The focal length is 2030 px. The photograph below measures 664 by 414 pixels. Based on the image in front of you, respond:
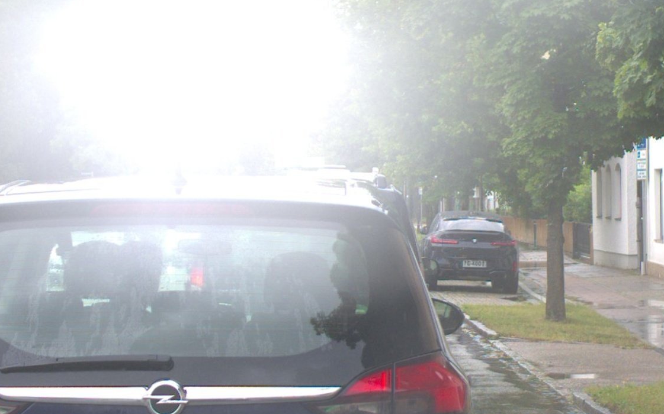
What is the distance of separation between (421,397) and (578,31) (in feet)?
66.3

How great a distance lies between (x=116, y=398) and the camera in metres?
5.28

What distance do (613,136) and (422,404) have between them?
21168mm

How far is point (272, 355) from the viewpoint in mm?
5331

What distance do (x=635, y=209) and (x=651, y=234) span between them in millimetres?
2877

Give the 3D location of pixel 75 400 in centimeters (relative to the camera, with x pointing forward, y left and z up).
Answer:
(532, 67, -50)

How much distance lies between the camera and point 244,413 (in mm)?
5341

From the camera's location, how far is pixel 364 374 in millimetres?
5335

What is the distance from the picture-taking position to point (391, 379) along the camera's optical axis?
530 centimetres

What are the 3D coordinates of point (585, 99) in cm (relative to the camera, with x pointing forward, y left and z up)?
(2792, -348, 148)

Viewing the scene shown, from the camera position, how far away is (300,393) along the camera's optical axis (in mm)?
5229

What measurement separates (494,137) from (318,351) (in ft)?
154

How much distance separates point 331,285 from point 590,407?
11386 millimetres

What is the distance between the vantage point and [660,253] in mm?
51650

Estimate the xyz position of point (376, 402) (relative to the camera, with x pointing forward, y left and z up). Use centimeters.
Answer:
(536, -12, -51)

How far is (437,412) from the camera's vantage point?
5494 mm

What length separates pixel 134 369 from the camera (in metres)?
5.33

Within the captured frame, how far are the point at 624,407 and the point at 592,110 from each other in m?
11.3
